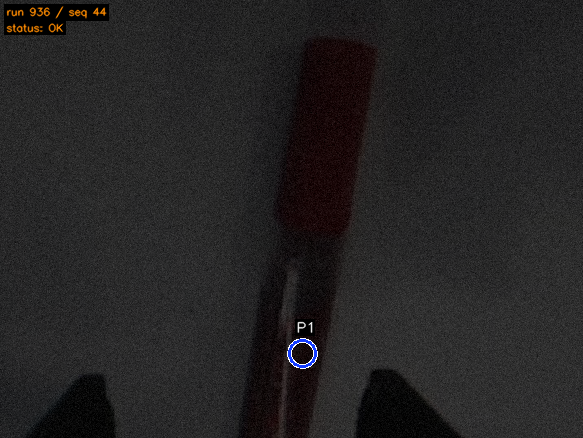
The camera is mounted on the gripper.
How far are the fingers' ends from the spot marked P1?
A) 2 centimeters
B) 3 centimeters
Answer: B
